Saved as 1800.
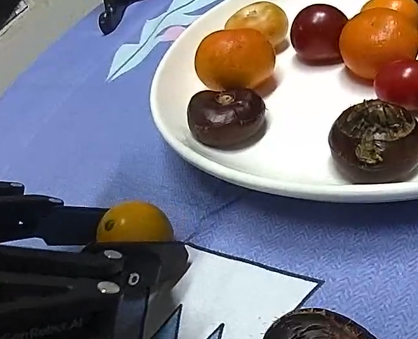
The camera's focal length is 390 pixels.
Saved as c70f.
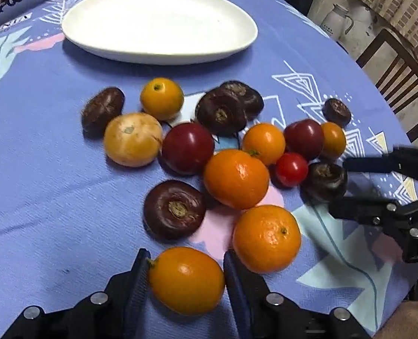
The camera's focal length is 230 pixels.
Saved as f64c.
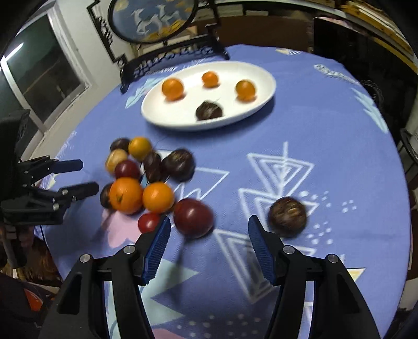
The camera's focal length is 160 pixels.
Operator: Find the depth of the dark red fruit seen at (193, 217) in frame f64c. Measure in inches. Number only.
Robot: 5.4
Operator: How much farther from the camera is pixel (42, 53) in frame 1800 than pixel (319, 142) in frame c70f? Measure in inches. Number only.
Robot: 14.3
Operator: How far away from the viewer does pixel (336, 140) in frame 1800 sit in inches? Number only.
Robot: 6.4
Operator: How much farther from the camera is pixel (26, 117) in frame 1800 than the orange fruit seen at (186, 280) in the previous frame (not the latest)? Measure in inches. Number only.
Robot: 12.0
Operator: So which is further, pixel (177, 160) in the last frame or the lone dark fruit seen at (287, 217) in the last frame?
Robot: pixel (177, 160) in the last frame
